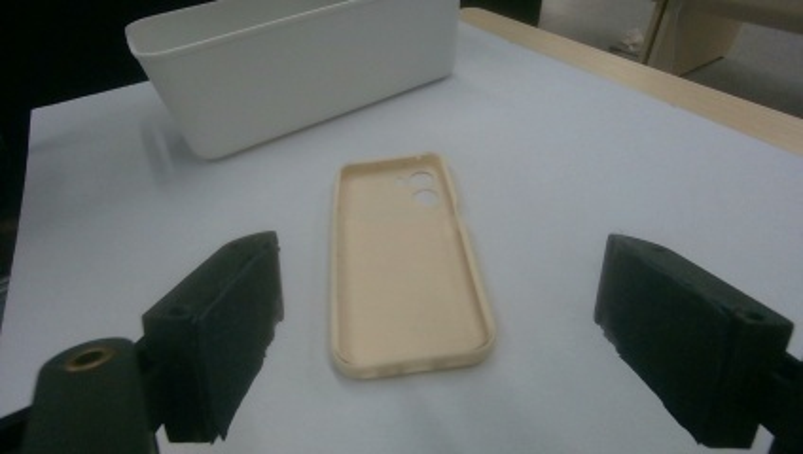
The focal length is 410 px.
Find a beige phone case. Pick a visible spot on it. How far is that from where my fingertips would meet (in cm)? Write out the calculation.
Where the fingertips would meet: pixel (433, 250), depth ~ 11.2 cm
Beige phone case: pixel (411, 313), depth ~ 22.3 cm
Ahead = object depth - fingertip depth = 22.3 - 11.2 = 11.1 cm
Right of the fingertips ~ -0.3 cm
Down from the fingertips ~ 4.0 cm
Straight-line distance = sqrt(ahead**2 + right**2 + down**2) = sqrt(11.1**2 + (-0.3)**2 + 4.0**2) = 11.8 cm
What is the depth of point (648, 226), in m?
0.25
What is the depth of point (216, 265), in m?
0.08
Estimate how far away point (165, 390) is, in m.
0.07
